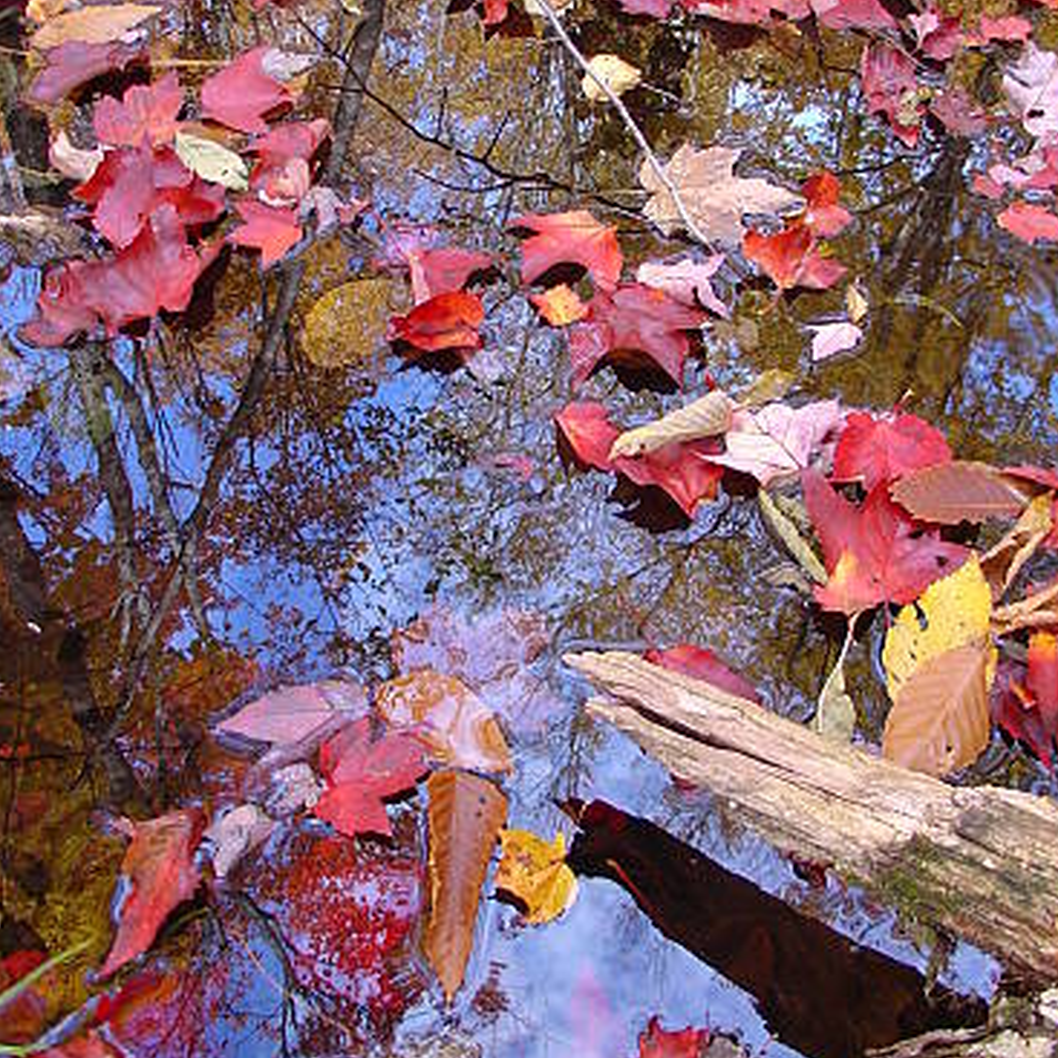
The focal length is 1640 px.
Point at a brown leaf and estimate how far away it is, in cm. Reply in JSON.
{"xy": [456, 869], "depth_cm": 62.9}
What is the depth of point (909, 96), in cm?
103.6
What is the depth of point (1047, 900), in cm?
57.3
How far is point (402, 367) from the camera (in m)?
0.842
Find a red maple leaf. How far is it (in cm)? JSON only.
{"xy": [119, 283], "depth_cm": 82.2}
